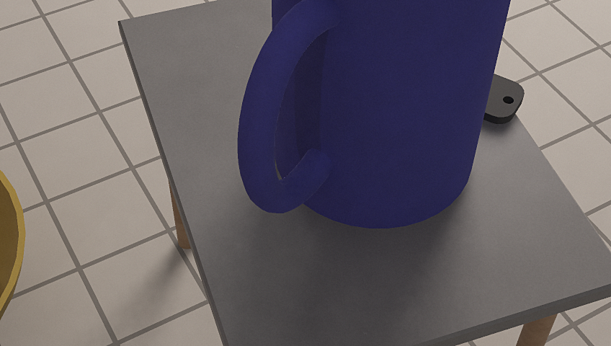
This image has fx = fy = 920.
**Question:** State how much farther from the camera the surface at (81, 46) is than the surface at (477, 124). Tell me briefly.
**Answer:** Estimated 10.7 in.

**Question:** The surface at (473, 220) nearer to the lens than the mug located at (368, 107)? True or false?
**Answer:** false

**Question:** How much larger is the depth of the surface at (569, 134) than that of the surface at (435, 208)? Tell me briefly.
**Answer:** Something like 8.4 in.

**Question:** Distance of the mug located at (368, 107) relative to the surface at (81, 46)? Tell me briefly.
**Answer:** Estimated: 13.5 in.

